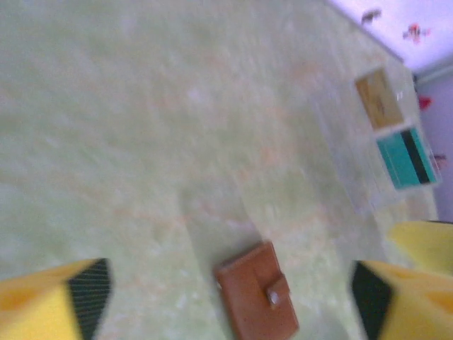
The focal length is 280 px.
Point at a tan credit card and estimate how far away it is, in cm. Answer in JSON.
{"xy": [380, 103], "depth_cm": 41.7}
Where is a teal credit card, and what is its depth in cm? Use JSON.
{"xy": [405, 158], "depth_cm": 41.5}
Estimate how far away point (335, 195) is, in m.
0.425
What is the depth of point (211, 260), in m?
0.283
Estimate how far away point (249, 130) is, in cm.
35.2
